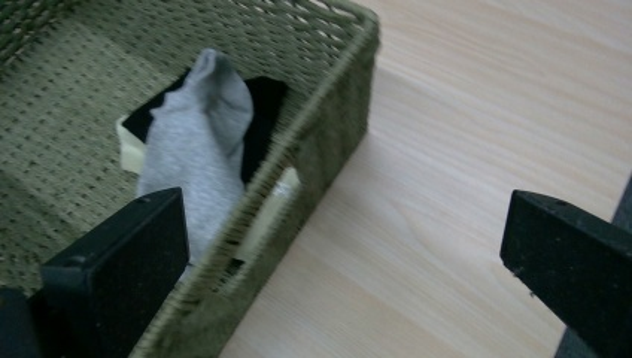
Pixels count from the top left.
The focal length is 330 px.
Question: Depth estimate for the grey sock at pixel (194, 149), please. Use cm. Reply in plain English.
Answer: From the viewpoint of this photo, the grey sock at pixel (194, 149) is 22.9 centimetres away.

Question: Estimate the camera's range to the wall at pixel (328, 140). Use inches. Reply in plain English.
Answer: From the lens, the wall at pixel (328, 140) is about 8.0 inches away.

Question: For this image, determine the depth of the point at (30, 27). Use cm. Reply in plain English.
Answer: Relative to the camera, the point at (30, 27) sits at a depth of 35.1 centimetres.

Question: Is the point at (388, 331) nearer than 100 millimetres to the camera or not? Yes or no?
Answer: No

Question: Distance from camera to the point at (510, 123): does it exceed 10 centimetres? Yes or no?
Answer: Yes

